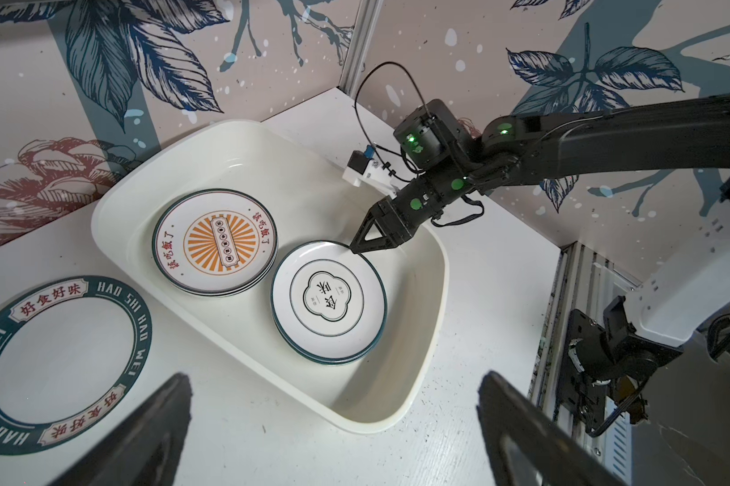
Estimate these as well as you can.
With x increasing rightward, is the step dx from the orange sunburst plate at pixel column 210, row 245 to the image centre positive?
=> Yes
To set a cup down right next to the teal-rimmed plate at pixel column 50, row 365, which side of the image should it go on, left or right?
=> Left
